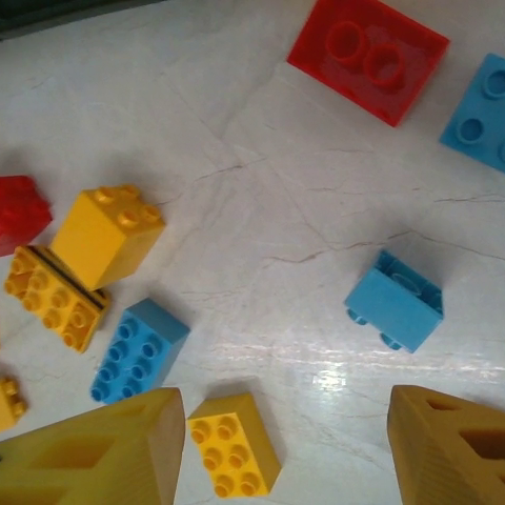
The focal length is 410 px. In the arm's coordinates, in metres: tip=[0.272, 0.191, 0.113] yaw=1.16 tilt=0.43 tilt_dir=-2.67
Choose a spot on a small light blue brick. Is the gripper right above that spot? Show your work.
Small light blue brick: pixel (394, 300)
Spot straight below the gripper: (344, 311)
Gap right in the picture ≈ 0.018 m
Gap up in the picture ≈ 0.007 m
Picture right, in the arm's axes = (cos(yaw), sin(yaw)) = (cos(1.16), sin(1.16)) = (0.399, 0.917)
Picture up, in the arm's axes = (-sin(yaw), cos(yaw)) = (-0.917, 0.399)
Move = gap right × picture right + gap up × picture up = 0.018 × (0.399, 0.917) + 0.007 × (-0.917, 0.399) = (0.001, 0.019) m
Goal = tip + move = (0.272, 0.191) + (0.001, 0.019) = (0.273, 0.210) m
Length of the move = √(0.001² + 0.019²) = 0.019 m
Lined up (within 0.02 m)? 0.019 < 0.02, so yes
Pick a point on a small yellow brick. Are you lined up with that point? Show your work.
Small yellow brick: pixel (233, 443)
Spot straight below the gripper: (344, 311)
Gap right in the picture ≈ -0.058 m
Gap up in the picture ≈ -0.081 m
Picture right, in the arm's axes = (cos(yaw), sin(yaw)) = (cos(1.16), sin(1.16)) = (0.399, 0.917)
Picture up, in the arm's axes = (-sin(yaw), cos(yaw)) = (-0.917, 0.399)
Move = gap right × picture right + gap up × picture up = -0.058 × (0.399, 0.917) + (-0.081) × (-0.917, 0.399) = (0.051, -0.086) m
Goal = tip + move = (0.272, 0.191) + (0.051, -0.086) = (0.323, 0.105) m
Length of the move = √(0.051² + (-0.086)²) = 0.100 m
Lined up (within 0.02 m)? 0.100 ≥ 0.02, so no
